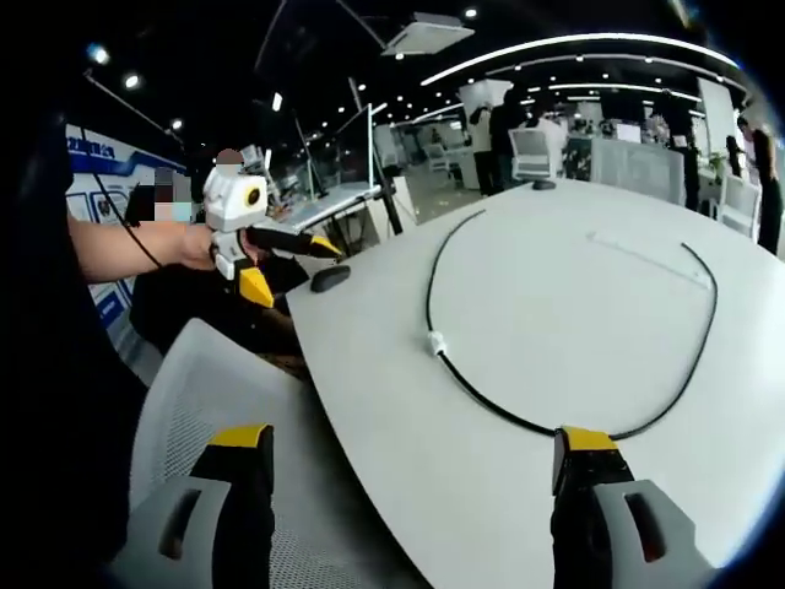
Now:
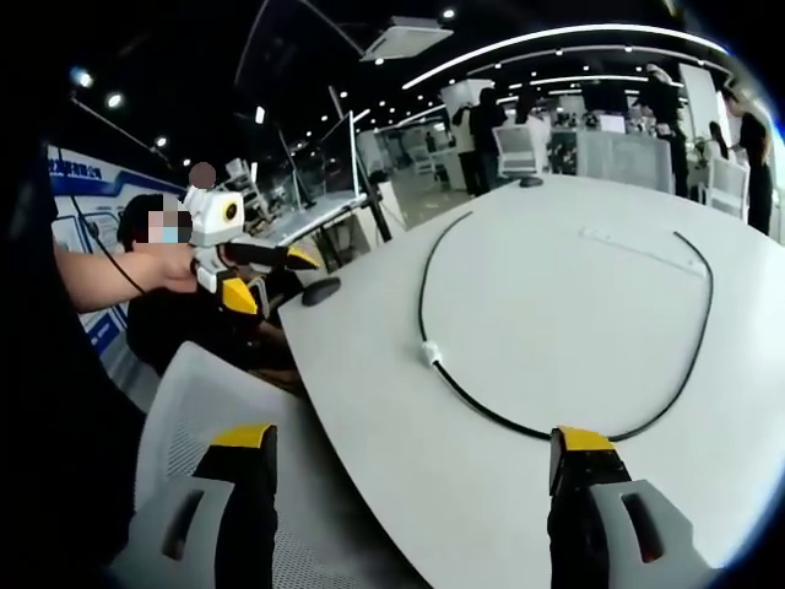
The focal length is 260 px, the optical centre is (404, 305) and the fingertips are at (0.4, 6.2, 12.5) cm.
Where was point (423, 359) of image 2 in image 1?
[428, 349]
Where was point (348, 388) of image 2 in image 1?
[354, 375]
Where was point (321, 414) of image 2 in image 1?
[325, 404]
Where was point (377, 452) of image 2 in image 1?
[380, 441]
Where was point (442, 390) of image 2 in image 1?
[446, 381]
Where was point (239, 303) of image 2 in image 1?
[254, 294]
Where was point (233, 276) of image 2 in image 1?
[250, 266]
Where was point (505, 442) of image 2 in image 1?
[509, 436]
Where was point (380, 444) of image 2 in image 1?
[383, 434]
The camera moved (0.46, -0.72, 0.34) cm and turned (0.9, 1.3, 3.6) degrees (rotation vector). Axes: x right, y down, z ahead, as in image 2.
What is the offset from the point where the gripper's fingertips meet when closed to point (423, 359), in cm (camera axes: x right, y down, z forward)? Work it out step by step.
In image 1: (428, 349)
Lens distortion: small
Without the rotation = (428, 349) rotated by (-0.9, -1.3, -3.6) degrees = (425, 352)
Shift in y = 352 - 359 = -7 px, too small to triangulate
Estimated depth ≈ 32.5 cm
Right of the camera ≈ 2.4 cm
Down from the camera ≈ 6.9 cm
From the fingertips = (right, down, depth) - fingertips = (2.4, 6.9, 32.5) - (0.4, 6.2, 12.5) = (2.0, 0.7, 20.0) cm
Is that point where the fingertips would close? no
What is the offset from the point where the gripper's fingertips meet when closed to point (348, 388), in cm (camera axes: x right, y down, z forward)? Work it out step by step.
In image 1: (354, 375)
Lens distortion: small
Without the rotation = (354, 375) rotated by (-0.9, -1.3, -3.6) degrees = (352, 383)
Shift in y = 383 - 388 = -5 px, too small to triangulate
Estimated depth ≈ 32.0 cm
Right of the camera ≈ -7.2 cm
Down from the camera ≈ 10.8 cm
From the fingertips = (right, down, depth) - fingertips = (-7.2, 10.8, 32.0) - (0.4, 6.2, 12.5) = (-7.6, 4.6, 19.5) cm
Is that point where the fingertips would close? no
